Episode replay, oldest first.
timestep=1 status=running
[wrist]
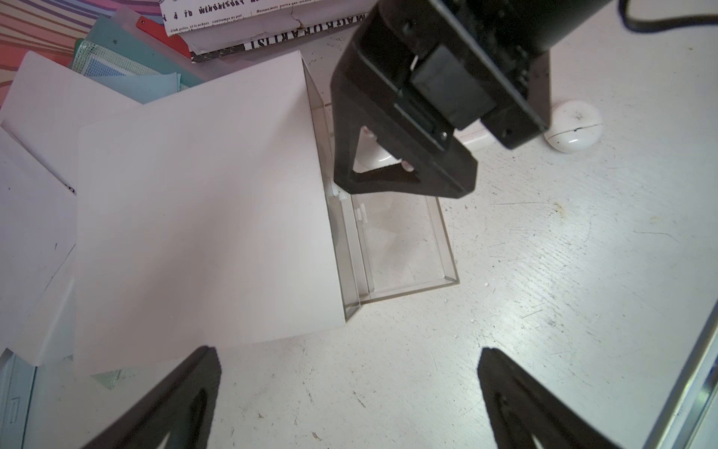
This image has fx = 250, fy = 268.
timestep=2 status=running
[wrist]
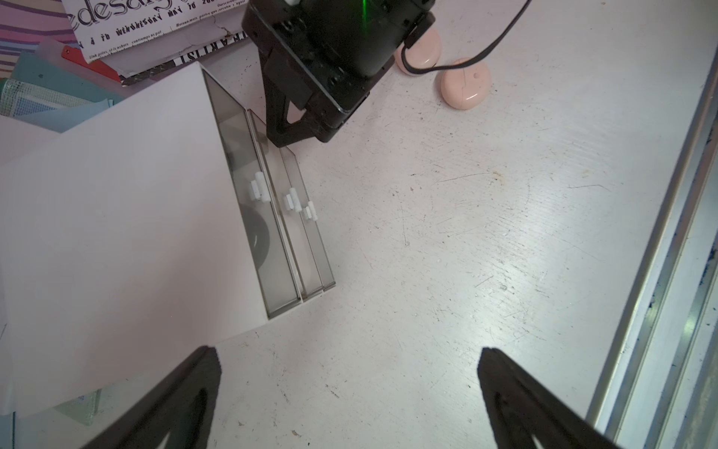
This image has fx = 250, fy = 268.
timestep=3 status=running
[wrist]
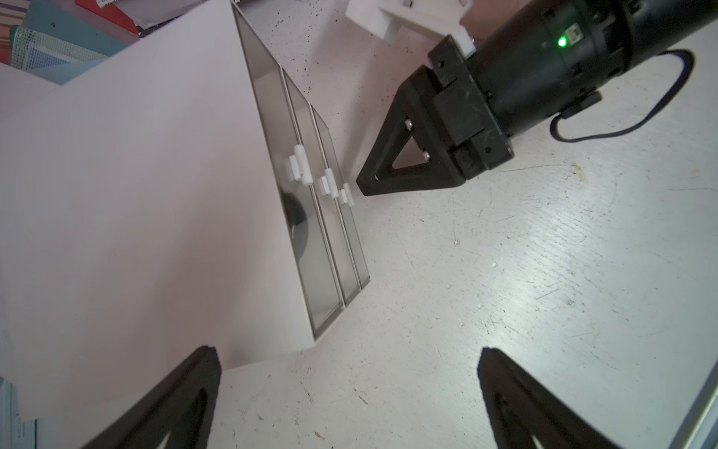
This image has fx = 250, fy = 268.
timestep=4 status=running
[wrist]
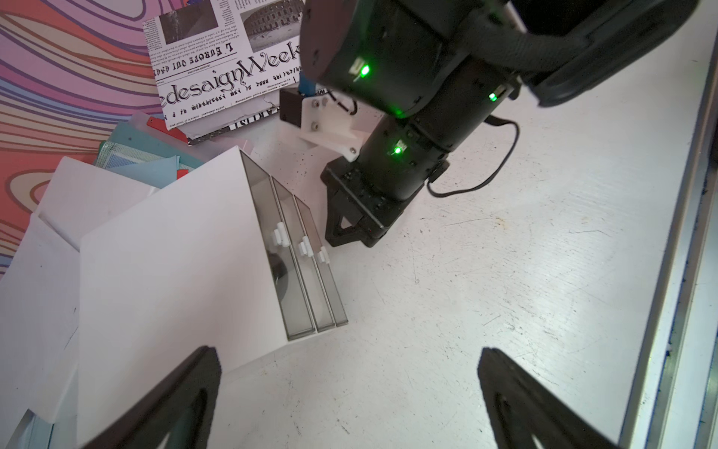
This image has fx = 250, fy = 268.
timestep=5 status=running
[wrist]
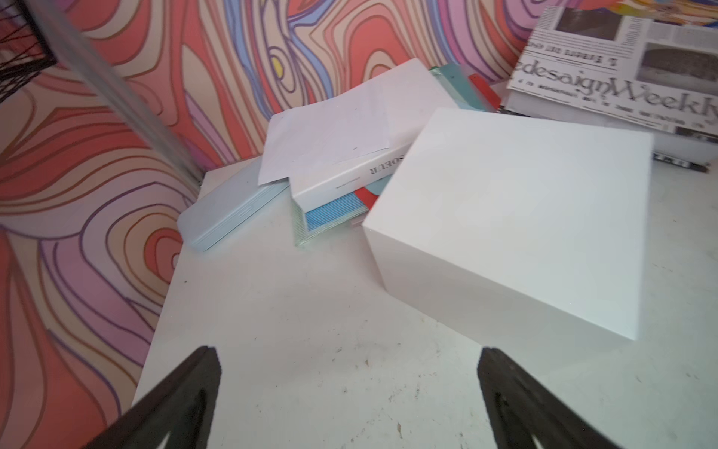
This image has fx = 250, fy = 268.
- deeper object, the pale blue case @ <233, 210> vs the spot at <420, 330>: The pale blue case @ <233, 210>
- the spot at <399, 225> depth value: 19.6 cm
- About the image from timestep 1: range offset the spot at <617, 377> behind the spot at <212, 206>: 7.3 cm
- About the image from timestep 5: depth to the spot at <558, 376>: 23.4 cm
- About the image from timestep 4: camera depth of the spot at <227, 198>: 20.1 cm
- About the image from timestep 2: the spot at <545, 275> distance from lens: 24.3 cm
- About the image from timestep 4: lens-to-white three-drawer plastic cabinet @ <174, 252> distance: 19.9 cm
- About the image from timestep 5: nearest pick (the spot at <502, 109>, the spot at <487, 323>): The spot at <487, 323>
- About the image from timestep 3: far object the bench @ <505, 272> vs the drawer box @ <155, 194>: The bench
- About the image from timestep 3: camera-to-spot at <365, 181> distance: 19.2 cm
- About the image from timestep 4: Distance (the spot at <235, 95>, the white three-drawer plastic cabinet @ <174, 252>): 23.7 cm
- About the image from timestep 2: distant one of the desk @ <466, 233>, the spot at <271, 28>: The desk @ <466, 233>
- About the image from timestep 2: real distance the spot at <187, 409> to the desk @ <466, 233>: 24.8 cm
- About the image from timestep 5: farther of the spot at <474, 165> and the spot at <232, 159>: The spot at <232, 159>
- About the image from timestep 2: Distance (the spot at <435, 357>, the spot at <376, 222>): 14.0 cm
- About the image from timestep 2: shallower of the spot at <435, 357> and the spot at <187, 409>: The spot at <187, 409>
